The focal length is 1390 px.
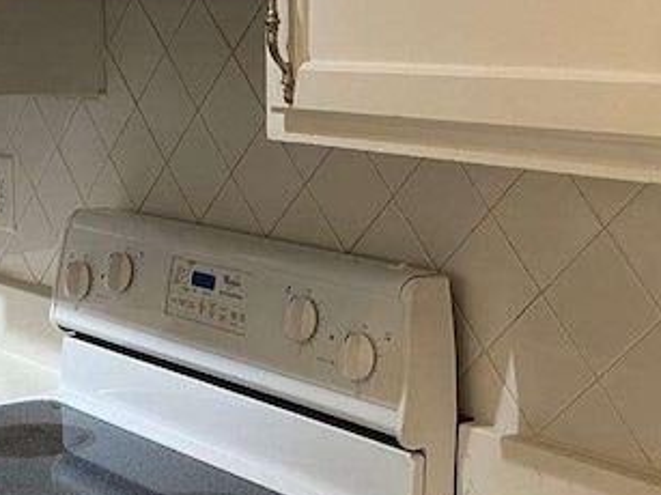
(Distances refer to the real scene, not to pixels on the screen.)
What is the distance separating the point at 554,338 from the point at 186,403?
572 millimetres

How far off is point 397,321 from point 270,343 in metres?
0.22

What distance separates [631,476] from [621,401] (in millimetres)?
77

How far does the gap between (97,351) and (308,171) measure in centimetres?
47

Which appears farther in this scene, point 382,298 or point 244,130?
point 244,130

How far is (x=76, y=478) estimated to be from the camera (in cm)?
170

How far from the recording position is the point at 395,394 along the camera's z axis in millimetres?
1508

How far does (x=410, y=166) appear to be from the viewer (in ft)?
5.24

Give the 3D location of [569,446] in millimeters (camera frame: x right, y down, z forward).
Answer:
(250, 209, 1451)

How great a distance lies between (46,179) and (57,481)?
28.0 inches

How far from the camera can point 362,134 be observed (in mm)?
1205

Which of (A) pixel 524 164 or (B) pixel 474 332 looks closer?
(A) pixel 524 164

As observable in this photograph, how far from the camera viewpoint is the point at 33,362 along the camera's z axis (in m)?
2.29

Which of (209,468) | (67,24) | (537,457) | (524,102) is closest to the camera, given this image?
(524,102)

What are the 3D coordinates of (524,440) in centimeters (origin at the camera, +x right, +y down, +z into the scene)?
(21, 21, 148)

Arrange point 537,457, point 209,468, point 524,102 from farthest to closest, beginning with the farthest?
1. point 209,468
2. point 537,457
3. point 524,102

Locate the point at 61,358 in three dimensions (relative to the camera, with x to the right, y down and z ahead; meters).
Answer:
(-0.42, 0.17, 2.17)

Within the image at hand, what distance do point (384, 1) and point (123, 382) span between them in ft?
3.10

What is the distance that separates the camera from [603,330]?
4.61ft

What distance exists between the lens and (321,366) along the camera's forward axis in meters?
1.60

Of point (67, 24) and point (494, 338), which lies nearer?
point (494, 338)

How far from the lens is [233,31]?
1.84 meters

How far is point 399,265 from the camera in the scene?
1590 mm
